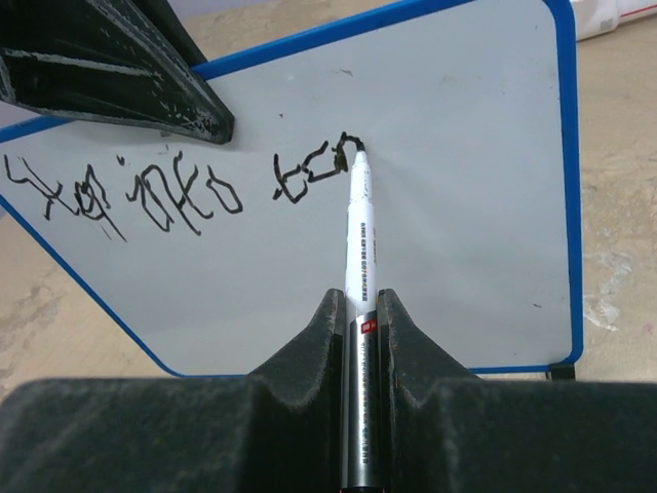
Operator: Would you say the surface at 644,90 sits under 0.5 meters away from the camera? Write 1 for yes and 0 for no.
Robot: 1
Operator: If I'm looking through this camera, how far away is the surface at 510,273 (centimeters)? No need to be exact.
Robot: 21 centimeters.
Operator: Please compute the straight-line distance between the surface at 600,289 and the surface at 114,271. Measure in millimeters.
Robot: 303 millimeters.
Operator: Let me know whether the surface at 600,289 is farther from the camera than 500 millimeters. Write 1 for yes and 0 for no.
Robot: 0
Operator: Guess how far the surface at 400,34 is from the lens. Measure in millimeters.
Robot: 152 millimeters.
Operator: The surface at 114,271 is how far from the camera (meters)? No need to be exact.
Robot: 0.27 meters.
